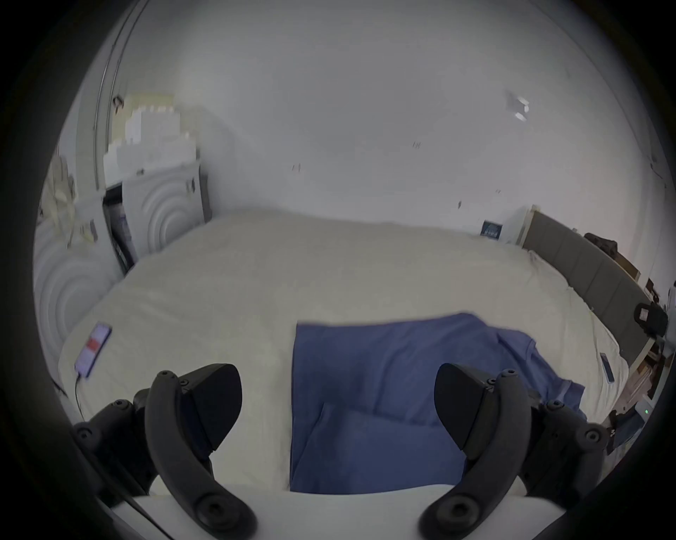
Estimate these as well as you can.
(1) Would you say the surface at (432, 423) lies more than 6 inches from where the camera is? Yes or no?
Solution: yes
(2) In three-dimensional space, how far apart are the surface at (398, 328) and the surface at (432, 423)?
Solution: 21.1 centimeters
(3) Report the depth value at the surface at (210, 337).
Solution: 34.3 centimeters
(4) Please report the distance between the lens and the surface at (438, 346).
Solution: 35.8 centimeters
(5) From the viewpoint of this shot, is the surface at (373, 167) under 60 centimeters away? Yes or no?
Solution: no
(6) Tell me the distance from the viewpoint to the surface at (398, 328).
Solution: 40.8 centimeters
